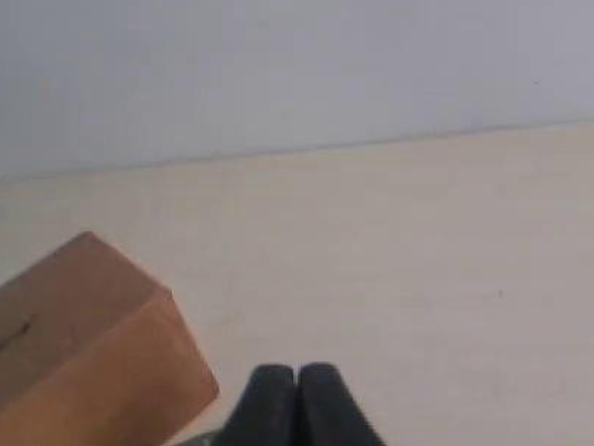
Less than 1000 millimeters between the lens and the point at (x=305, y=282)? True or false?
true
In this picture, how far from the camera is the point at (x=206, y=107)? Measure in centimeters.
around 77.0 centimeters
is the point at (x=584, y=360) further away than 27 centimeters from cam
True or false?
true
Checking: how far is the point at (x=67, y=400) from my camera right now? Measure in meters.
around 0.444 meters
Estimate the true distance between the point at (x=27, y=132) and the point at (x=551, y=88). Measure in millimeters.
around 597 millimeters
